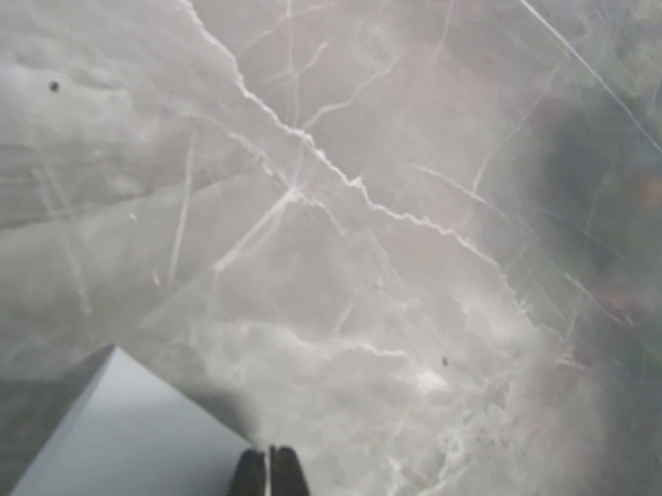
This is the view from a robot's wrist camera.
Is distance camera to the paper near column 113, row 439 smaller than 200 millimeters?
Yes.

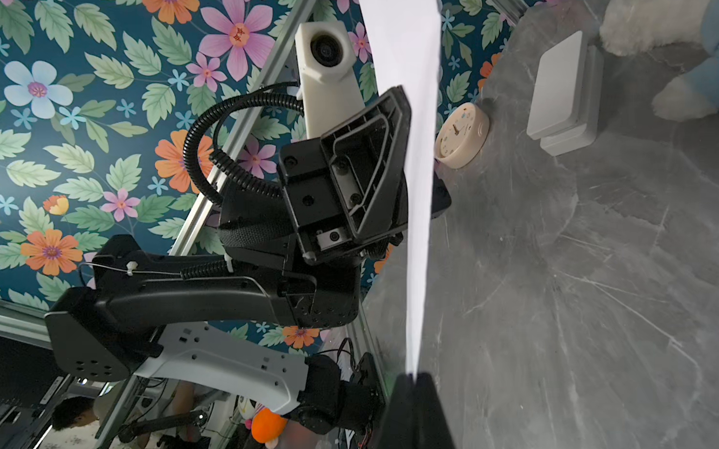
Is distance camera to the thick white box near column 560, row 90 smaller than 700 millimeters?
Yes.

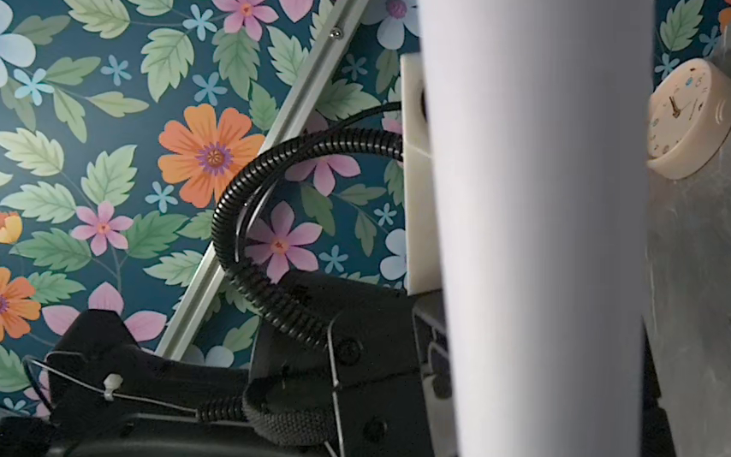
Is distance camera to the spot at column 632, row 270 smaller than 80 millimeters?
Yes.

